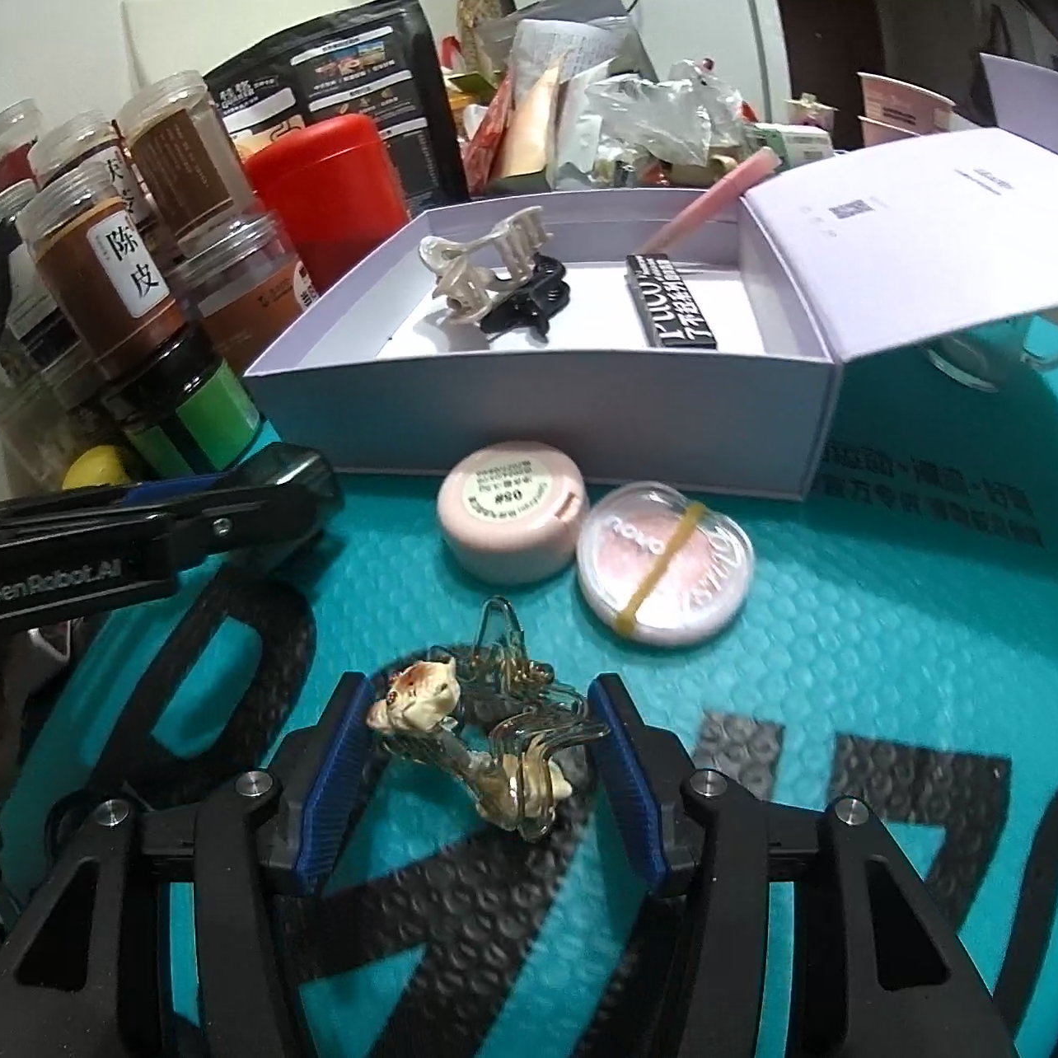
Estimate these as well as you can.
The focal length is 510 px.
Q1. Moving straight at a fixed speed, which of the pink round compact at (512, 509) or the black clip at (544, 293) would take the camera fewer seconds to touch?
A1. the pink round compact

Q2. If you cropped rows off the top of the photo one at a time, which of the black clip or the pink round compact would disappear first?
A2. the black clip

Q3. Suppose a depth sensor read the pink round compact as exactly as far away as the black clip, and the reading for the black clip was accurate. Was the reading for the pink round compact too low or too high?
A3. too high

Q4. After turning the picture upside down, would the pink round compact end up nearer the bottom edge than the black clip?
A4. no

